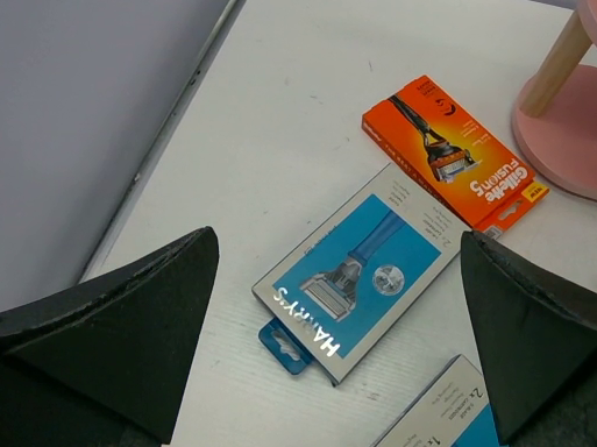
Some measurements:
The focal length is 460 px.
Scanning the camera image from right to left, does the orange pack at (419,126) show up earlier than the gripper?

yes

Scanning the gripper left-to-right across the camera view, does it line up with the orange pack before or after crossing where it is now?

after

